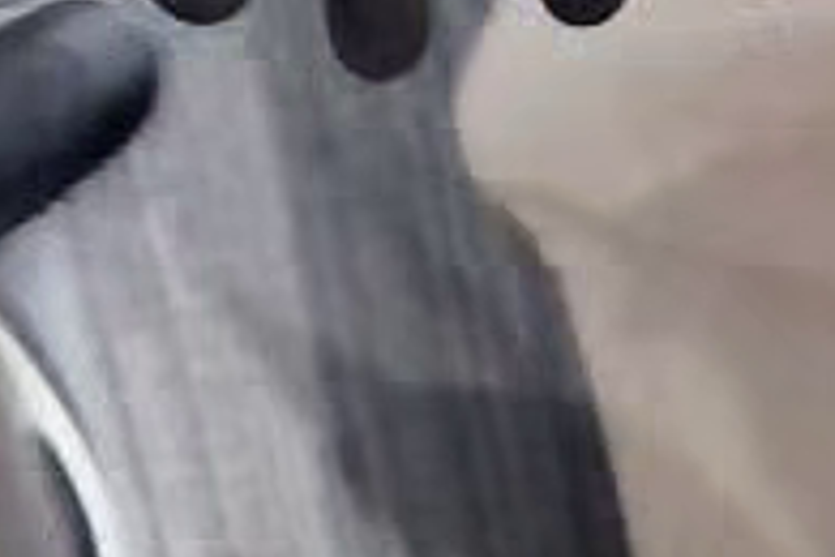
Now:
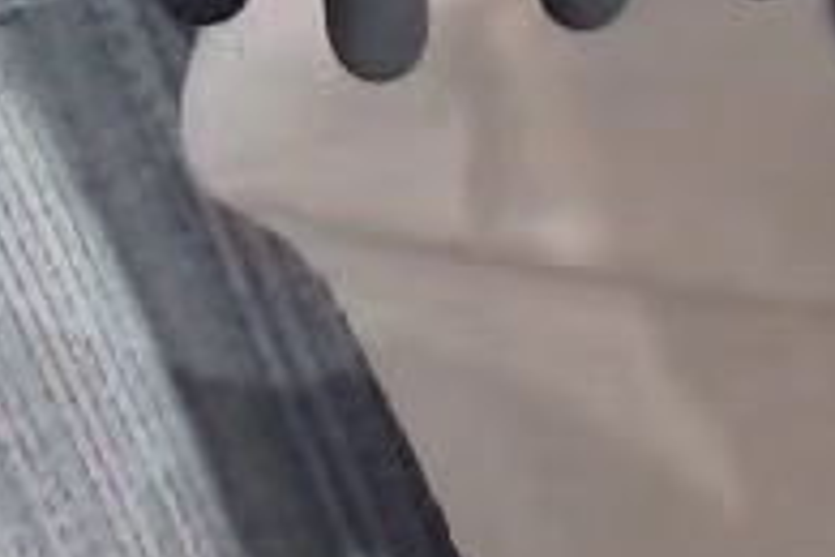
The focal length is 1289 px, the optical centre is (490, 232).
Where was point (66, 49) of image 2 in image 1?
[315, 13]
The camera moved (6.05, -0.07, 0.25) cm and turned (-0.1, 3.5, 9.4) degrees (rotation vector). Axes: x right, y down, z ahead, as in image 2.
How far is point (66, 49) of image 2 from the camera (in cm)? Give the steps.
Match in image 1: (315, 13)
Lens distortion: small
Corrected for the turn = (315, 13) rotated by (0.1, -3.5, -9.4) degrees = (200, 47)
Disparity in x = 200 - 66 = 134 px
Pixels from centre = 200 - 490 = -290 px
Depth = (focal length * move right - pixels from centre * move ahead) / disparity = (1289 * 6.05 - (-290) * 0.25) / 134 = (7798.45 - (-72.5)) / 134 = 7870.95 / 134 = 58.7 cm
